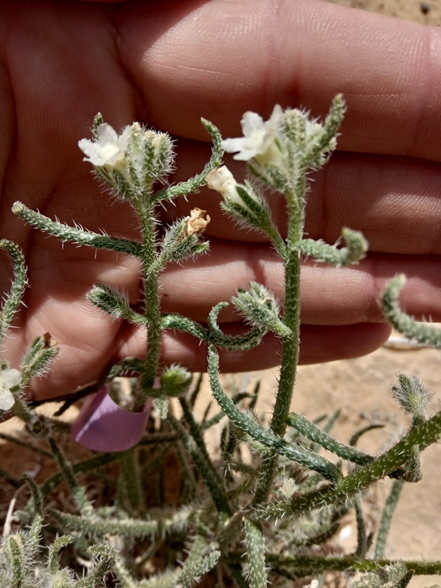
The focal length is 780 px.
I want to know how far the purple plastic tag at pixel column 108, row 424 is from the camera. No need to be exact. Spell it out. Sixteen centimetres
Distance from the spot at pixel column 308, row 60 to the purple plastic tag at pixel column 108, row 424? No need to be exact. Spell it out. Eight centimetres
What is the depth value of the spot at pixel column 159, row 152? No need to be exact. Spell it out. Thirteen centimetres
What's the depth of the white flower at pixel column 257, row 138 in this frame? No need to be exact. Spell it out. Twelve centimetres
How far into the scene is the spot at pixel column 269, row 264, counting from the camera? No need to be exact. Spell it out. Seventeen centimetres
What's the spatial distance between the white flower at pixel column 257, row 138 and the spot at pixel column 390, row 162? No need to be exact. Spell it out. Five centimetres
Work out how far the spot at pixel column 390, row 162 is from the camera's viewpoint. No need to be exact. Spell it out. Sixteen centimetres
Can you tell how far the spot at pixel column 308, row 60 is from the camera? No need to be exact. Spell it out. Fifteen centimetres
